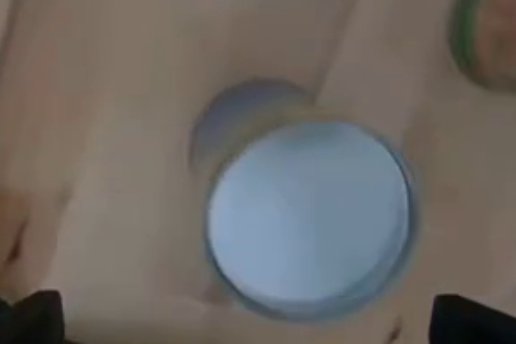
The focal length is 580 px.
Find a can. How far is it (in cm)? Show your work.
Position in the image: (301, 174)
Endpoints: (205, 215), (411, 179)
Size in pixels = sqrt((411 - 205)**2 + (215 - 179)**2) = 209 px
Real size ~ 6.4 cm
Depth = focal length * real size / size in pixels = 580 * 6.4 / 209 = 17.8 cm
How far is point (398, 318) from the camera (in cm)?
30.8
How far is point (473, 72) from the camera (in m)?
0.25
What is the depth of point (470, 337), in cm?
9.4
